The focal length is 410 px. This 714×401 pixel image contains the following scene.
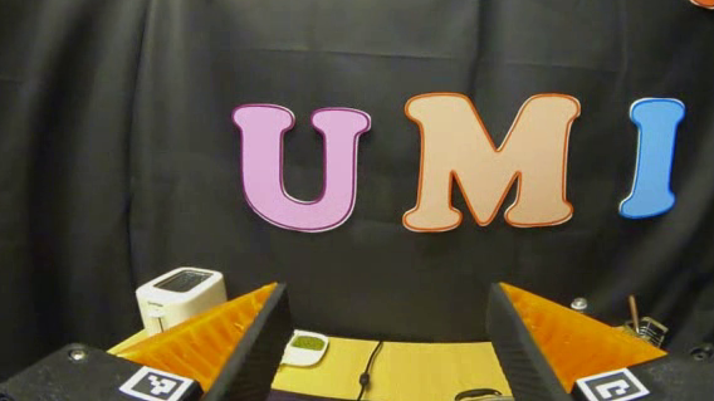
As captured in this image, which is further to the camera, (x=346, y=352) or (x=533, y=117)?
(x=346, y=352)

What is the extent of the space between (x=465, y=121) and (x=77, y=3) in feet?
3.123

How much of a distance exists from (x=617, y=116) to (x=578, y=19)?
9.53 inches

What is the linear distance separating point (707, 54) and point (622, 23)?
245mm

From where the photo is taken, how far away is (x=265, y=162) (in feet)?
2.742

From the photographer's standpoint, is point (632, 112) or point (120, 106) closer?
point (632, 112)

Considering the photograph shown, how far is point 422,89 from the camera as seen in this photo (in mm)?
748

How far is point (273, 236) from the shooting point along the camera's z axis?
863 mm

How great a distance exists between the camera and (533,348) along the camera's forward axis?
0.102 m

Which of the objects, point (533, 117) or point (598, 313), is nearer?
point (533, 117)

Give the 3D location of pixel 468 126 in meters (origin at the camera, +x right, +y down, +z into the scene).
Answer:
(0.211, -0.155, 0.728)

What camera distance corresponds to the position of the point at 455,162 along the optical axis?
0.748 m

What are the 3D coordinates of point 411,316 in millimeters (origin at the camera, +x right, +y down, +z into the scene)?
(112, 294, 851)

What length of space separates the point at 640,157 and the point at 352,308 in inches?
27.99

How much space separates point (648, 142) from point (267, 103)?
0.820m

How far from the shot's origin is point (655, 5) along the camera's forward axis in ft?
1.926

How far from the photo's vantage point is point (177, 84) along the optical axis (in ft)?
2.842

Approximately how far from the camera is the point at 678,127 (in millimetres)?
653

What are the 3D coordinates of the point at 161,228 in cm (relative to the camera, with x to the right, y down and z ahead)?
(-47.6, 10.0, 91.1)

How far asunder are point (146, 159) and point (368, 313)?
663 millimetres

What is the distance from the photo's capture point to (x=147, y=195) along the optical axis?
892 mm
